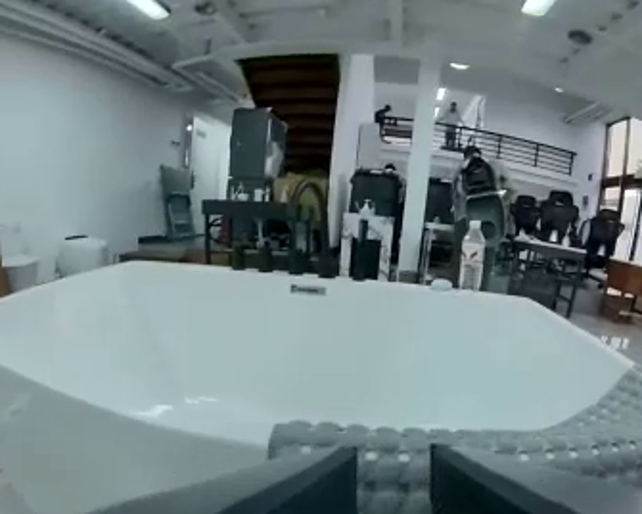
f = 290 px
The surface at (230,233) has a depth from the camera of 3.39 metres.
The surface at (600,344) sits 0.42 metres from the camera.
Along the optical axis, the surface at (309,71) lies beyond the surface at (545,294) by 0.85 metres.
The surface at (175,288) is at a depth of 0.98 metres.
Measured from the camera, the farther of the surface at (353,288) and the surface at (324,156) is the surface at (324,156).
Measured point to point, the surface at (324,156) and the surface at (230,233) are 2.03 metres apart.
